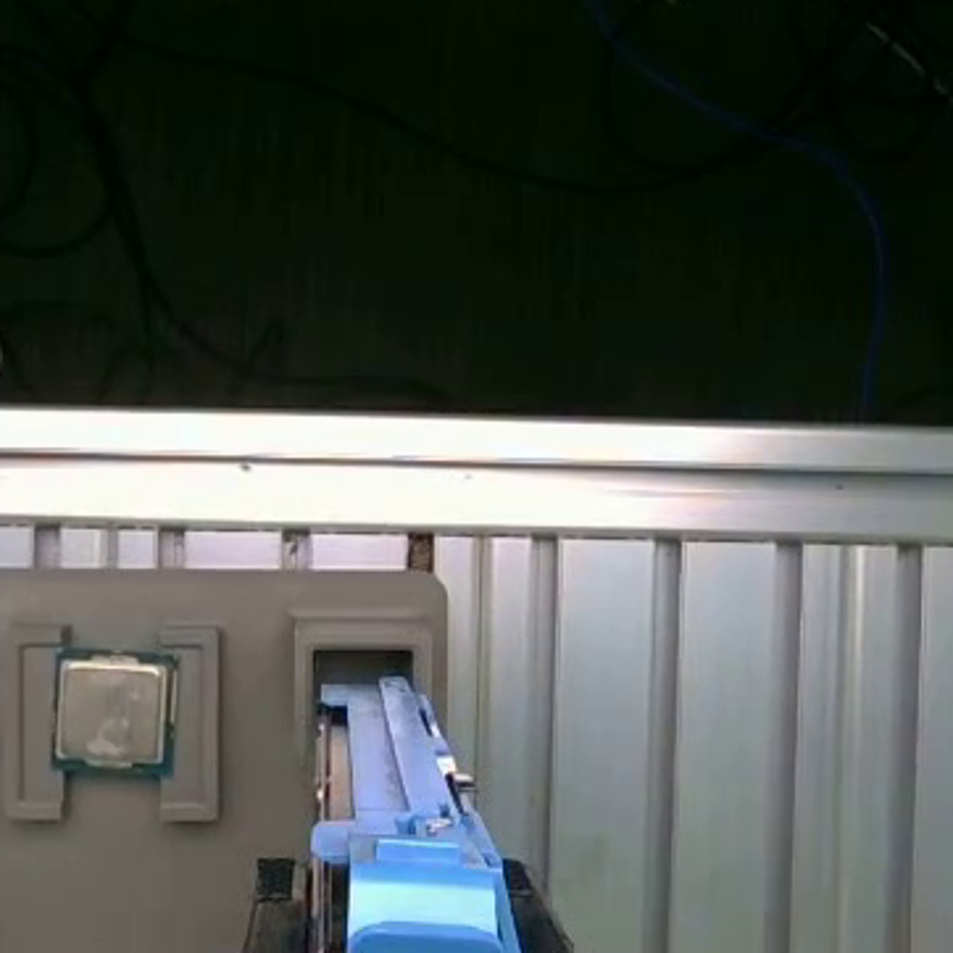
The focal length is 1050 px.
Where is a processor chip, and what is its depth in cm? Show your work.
Location: (111, 712)
Opposite edges: (112, 771), (117, 653)
Size in pixels = √((117 - 112)² + (771 - 653)²) = 118 px
True size ≈ 3.6 cm
Distance = focal length × true size / size in pixels = 1050 × 3.6 / 118 = 32.0 cm
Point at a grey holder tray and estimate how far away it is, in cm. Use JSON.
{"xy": [240, 651], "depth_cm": 32.5}
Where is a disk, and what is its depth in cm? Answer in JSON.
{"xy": [393, 767], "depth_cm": 19.2}
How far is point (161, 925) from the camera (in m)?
0.326
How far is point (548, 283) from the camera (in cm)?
115.6
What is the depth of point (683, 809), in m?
0.336
